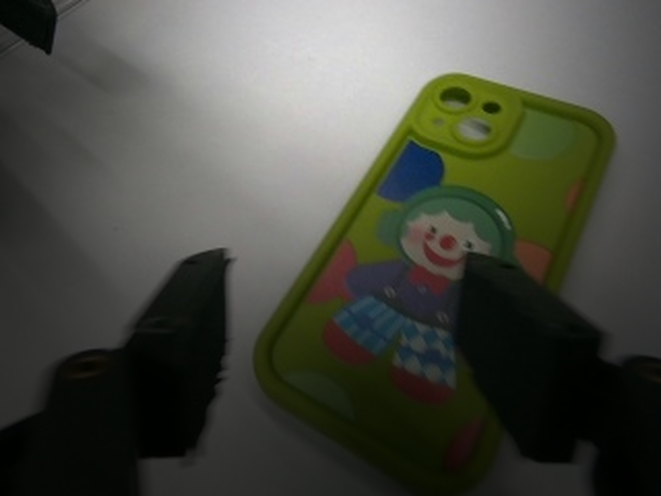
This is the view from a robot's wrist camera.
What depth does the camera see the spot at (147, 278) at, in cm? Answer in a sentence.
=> The distance between the camera and the spot at (147, 278) comes out to 17 centimetres.
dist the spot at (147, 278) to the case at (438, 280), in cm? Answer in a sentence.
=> The distance of the spot at (147, 278) from the case at (438, 280) is about 11 centimetres.
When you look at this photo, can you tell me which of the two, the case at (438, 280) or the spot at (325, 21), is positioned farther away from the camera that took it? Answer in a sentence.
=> Checking the case at (438, 280) against the spot at (325, 21), the farther from the camera turns out to be the spot at (325, 21).
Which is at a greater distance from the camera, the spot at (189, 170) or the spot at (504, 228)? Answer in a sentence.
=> Of the spot at (189, 170) and the spot at (504, 228), the camera is farther from the spot at (189, 170).
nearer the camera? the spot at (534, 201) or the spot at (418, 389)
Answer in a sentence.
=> The spot at (534, 201) and the spot at (418, 389) differ in depth, and the closer of them is the spot at (418, 389).
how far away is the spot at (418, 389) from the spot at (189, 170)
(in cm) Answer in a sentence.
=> From the spot at (189, 170) to the spot at (418, 389) it is 13 centimetres.
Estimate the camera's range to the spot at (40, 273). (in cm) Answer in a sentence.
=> The spot at (40, 273) has a depth from the camera of 18 centimetres.
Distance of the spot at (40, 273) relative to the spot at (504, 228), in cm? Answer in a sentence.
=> The estimated distance from the spot at (40, 273) to the spot at (504, 228) is 18 centimetres.
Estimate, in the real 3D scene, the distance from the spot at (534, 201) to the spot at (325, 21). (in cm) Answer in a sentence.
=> The straight-line distance between the spot at (534, 201) and the spot at (325, 21) is 15 centimetres.
